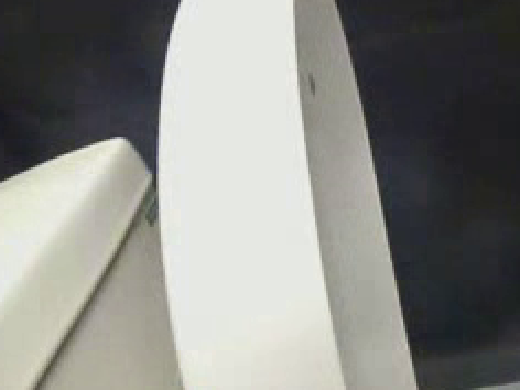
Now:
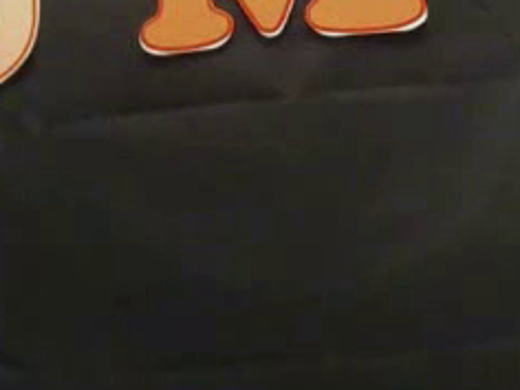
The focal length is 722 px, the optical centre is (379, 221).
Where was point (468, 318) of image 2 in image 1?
out of view
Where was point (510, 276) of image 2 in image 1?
out of view
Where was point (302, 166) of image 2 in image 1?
out of view
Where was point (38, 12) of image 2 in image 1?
out of view
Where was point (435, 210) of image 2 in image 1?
out of view
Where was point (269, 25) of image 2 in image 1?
out of view
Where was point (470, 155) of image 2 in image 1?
out of view
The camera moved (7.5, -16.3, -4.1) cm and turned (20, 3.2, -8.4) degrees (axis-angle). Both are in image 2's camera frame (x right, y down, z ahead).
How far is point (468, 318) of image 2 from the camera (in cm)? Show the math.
Same point in image 1: out of view, so can't triangulate
Depth by eye ≈ 100.8 cm
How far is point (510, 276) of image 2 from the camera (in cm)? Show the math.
Same point in image 1: out of view, so can't triangulate
Depth by eye ≈ 100.1 cm
